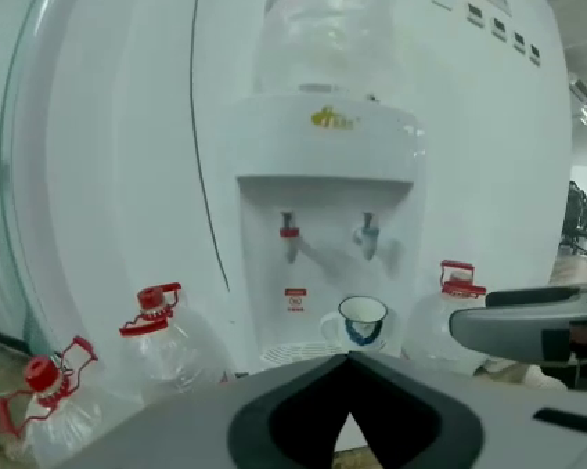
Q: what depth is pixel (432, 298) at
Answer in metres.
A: 0.479 meters.
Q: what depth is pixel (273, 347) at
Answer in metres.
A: 0.359 meters.
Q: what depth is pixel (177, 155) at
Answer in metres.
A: 0.510 meters.
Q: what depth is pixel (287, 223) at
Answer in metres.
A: 0.265 meters.
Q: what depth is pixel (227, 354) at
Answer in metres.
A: 0.576 meters.
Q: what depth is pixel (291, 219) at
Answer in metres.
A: 0.265 meters.
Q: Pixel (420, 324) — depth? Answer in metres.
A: 0.479 meters.
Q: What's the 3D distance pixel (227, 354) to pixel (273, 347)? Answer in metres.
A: 0.308 meters.
